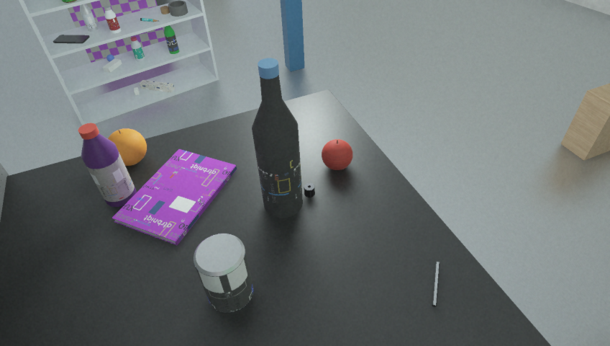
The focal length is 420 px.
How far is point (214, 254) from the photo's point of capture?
0.599 metres

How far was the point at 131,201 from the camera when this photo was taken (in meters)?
0.814

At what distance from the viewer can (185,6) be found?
7.298ft

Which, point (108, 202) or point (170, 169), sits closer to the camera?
point (108, 202)

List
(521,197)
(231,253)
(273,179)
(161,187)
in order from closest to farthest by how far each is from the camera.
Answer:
(231,253) → (273,179) → (161,187) → (521,197)

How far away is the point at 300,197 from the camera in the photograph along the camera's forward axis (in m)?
0.780

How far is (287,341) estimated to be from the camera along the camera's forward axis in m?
0.615

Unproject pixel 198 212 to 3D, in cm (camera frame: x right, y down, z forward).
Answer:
(-20.2, 7.4, 78.8)

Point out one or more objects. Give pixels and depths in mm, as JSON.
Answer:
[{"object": "can", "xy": [224, 272], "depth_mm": 578}, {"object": "bottle", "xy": [106, 166], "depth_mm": 754}, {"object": "gear", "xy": [309, 189], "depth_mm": 807}]

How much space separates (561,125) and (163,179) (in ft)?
6.666

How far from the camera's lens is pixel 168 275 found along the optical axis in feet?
2.309

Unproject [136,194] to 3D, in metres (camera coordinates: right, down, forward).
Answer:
(-0.335, 0.042, 0.828)

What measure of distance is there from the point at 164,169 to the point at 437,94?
72.80 inches

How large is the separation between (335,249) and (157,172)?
1.343 ft

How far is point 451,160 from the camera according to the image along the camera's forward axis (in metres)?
1.947

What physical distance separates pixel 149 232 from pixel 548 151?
1883 millimetres

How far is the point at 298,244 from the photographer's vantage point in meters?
0.741

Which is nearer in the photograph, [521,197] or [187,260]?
[187,260]
